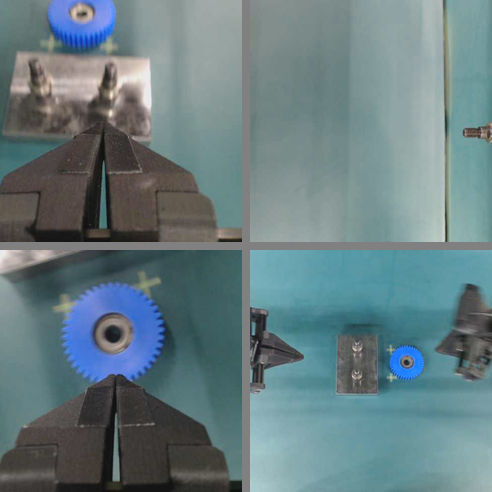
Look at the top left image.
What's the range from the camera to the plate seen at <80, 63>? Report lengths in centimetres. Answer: 34.9 centimetres
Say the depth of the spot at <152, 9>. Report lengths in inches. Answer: 16.4 inches
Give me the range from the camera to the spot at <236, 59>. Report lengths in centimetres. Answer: 39.1 centimetres
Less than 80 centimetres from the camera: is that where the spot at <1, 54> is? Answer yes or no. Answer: Yes
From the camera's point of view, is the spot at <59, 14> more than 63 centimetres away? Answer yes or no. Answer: No
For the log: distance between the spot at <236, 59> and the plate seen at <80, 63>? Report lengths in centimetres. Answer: 18.8 centimetres
